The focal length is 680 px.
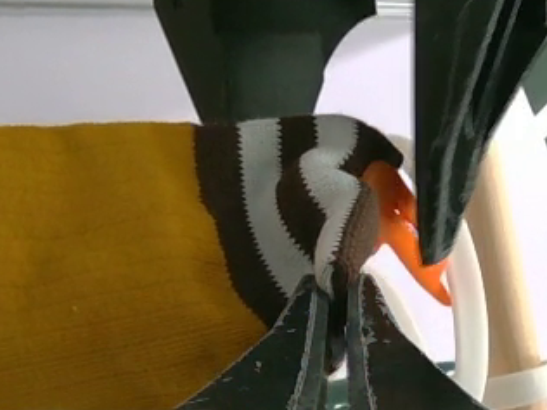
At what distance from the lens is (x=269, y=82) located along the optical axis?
0.692ft

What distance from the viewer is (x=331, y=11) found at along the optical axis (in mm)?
238

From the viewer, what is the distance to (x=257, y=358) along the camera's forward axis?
99 millimetres

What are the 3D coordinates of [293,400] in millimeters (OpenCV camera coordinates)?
(3, 24, 84)

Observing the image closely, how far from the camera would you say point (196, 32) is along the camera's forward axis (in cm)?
19.8

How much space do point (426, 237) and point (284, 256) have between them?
0.037 meters

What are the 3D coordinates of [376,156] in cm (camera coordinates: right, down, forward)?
(3.0, -1.4, 19.4)

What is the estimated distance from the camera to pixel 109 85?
0.764 meters

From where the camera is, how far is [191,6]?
19.7 cm

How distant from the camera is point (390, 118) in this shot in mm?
819

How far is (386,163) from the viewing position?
19.0 cm

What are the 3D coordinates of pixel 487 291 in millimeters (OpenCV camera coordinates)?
(115, 47, 354)

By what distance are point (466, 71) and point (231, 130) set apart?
0.230 feet

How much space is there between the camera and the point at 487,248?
0.357 m

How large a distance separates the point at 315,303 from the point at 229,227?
0.217ft
